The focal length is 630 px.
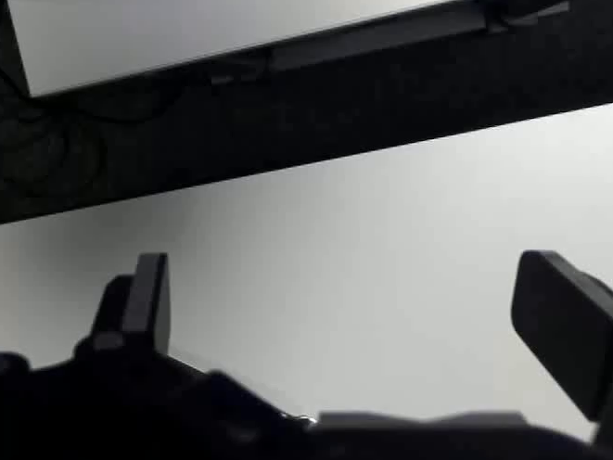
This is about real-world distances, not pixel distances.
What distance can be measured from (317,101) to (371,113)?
0.104 metres

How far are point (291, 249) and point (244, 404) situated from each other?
1.427ft

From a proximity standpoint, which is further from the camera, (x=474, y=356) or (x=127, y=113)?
(x=127, y=113)

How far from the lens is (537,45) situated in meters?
1.181

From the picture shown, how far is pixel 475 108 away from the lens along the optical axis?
1.212 meters

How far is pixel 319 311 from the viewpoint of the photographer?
0.538 meters

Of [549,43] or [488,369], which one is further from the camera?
[549,43]

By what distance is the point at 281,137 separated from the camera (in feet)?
4.110

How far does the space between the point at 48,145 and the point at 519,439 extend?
1.362m

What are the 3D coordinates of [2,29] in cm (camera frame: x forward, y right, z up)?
(125.3, -64.0, 42.5)

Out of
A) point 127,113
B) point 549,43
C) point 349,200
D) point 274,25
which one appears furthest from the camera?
point 127,113

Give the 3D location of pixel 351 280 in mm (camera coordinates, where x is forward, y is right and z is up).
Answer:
(530, 35, -41)

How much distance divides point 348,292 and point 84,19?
306mm

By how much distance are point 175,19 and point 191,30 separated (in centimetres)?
1.5

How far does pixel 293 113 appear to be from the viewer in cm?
124.0

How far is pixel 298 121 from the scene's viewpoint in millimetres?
1243

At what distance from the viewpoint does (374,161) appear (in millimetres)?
506

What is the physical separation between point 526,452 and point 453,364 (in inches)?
18.31

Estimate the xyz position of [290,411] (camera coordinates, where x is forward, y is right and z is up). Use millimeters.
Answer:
(561, -15, -157)

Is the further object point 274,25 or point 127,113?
point 127,113

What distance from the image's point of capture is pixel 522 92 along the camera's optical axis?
1200 millimetres

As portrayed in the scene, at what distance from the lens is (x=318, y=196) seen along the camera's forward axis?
516 mm

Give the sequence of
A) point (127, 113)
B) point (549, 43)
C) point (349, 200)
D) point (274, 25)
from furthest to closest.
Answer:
1. point (127, 113)
2. point (549, 43)
3. point (349, 200)
4. point (274, 25)
